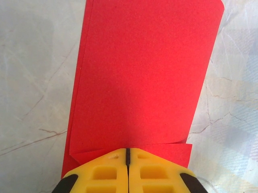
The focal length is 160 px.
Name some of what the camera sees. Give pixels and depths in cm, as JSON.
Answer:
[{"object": "paper", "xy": [141, 77], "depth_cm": 8.5}]

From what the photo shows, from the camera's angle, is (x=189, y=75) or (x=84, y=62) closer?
(x=84, y=62)

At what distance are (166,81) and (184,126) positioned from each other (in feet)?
0.146

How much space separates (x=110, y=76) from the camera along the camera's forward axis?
0.075 m

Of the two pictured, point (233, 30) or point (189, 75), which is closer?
point (189, 75)

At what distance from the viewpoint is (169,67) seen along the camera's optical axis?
0.095 metres

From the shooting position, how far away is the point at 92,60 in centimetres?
6.8

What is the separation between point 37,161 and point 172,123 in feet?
0.272

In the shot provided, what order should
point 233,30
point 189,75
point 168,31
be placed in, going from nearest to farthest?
1. point 168,31
2. point 189,75
3. point 233,30

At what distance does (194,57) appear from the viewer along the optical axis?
0.106 metres

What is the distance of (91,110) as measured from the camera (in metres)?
0.074

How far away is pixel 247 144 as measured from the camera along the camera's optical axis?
9.34 inches

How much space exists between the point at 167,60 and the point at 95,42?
0.150 ft

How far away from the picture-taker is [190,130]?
130 millimetres

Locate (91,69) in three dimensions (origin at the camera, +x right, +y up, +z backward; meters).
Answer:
(-0.015, 0.012, -0.069)

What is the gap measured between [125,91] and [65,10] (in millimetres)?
44

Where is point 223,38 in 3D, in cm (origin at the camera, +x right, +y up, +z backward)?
(7.6, 4.6, -12.3)

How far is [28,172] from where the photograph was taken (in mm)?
64
